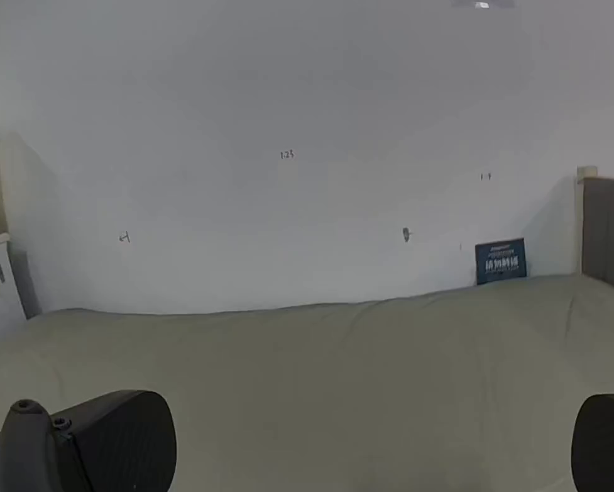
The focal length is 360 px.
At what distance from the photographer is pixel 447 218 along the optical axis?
1033 millimetres

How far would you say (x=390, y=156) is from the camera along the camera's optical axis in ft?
3.332

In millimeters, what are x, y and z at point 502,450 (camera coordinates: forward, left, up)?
(402, -260, -298)

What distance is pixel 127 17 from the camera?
1010 millimetres

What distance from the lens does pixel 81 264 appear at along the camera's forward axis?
126.0cm

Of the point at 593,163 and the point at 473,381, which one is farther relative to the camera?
the point at 593,163

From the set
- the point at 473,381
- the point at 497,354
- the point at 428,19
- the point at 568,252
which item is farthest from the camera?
the point at 568,252

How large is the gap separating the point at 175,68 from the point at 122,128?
278 millimetres

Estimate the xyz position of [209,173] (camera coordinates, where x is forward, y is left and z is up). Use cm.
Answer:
(110.1, 31.4, 22.1)

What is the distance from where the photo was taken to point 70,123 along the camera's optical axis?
1136mm

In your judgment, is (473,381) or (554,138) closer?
(473,381)

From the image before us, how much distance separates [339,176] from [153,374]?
0.742m

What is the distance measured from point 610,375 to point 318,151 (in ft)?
3.058

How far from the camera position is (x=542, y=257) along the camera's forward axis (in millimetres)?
1009

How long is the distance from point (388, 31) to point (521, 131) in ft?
1.724

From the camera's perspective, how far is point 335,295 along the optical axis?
113.2 centimetres

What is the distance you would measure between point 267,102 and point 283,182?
24.9cm

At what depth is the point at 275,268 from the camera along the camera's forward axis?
1139 millimetres

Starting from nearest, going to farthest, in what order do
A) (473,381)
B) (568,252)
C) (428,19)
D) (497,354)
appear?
(473,381)
(497,354)
(428,19)
(568,252)

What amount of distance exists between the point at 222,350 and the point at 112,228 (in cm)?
66.7

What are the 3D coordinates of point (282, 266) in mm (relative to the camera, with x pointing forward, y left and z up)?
(1134, 79, -65)

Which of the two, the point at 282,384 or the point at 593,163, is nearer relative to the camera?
the point at 282,384

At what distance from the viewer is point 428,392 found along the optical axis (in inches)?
22.81
